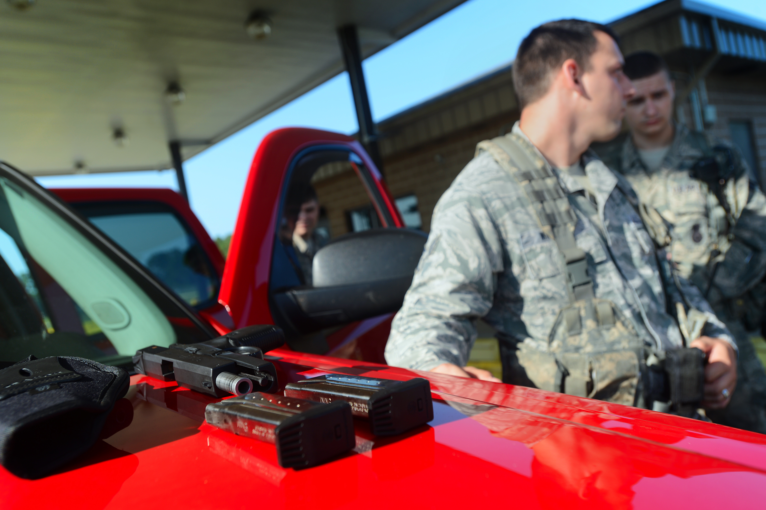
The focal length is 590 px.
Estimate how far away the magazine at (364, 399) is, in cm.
47.0
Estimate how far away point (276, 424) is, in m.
0.411
